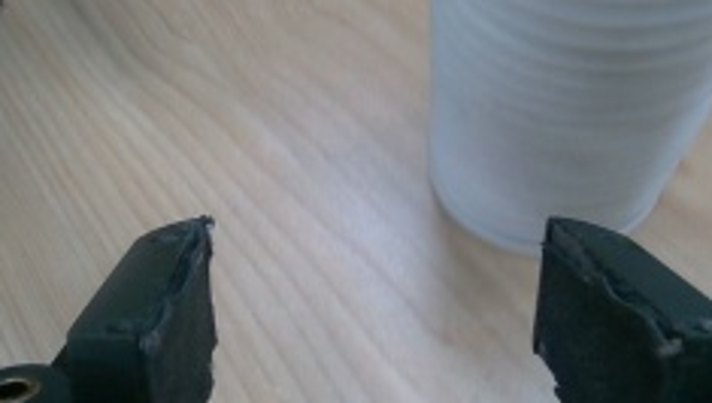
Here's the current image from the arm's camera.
> Depth of point column 16, row 307 minus depth of point column 122, row 398?
Looks like 14.1 cm.
> which one is more distant point column 292, row 356 or point column 177, row 292
Point column 292, row 356 is further away.
> Depth estimate for point column 422, row 198, please.
21.5 cm.
> Distance from point column 422, row 198 to point column 177, row 292?
I get 14.5 cm.
> dist point column 328, row 292 to point column 298, row 346?
Somewhere around 1.9 cm.
